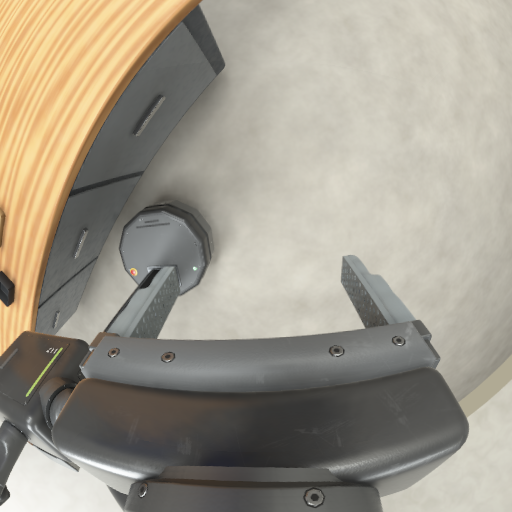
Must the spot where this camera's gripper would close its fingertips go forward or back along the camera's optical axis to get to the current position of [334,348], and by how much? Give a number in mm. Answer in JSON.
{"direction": "back", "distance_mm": 96}

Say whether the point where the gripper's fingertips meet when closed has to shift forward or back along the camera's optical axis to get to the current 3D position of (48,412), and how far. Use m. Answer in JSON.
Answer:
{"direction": "forward", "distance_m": 0.120}

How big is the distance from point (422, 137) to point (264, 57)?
105.0 cm

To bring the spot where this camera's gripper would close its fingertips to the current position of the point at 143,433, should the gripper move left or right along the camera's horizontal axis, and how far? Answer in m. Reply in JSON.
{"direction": "left", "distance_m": 0.028}

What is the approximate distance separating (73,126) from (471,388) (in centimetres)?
469.5

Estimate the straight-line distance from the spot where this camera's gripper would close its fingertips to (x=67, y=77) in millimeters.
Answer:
703

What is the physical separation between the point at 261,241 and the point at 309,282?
0.423m

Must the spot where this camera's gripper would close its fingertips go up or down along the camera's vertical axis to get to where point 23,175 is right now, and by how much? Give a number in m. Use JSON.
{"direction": "up", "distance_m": 0.251}

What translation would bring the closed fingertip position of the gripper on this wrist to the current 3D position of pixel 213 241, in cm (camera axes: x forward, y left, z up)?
(133.2, 25.9, 10.0)

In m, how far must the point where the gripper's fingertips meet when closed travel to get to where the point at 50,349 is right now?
0.580

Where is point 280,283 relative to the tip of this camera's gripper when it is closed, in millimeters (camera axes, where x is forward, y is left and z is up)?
(1442, -157, -166)

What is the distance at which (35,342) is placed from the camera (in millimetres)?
429

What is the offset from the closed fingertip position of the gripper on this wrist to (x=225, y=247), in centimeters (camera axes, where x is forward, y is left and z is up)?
(134.7, 18.7, 6.4)

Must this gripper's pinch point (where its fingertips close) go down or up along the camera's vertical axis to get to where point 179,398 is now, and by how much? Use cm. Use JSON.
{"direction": "down", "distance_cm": 2.4}

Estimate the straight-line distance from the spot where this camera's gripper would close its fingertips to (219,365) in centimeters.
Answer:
10.0

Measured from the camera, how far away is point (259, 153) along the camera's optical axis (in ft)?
4.206

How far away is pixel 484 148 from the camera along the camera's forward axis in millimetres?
1152

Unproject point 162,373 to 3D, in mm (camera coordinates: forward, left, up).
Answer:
(63, 27, -34)

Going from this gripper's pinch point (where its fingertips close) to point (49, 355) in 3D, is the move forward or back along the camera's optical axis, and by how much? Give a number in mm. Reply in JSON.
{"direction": "forward", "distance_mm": 233}

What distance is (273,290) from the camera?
162.8cm
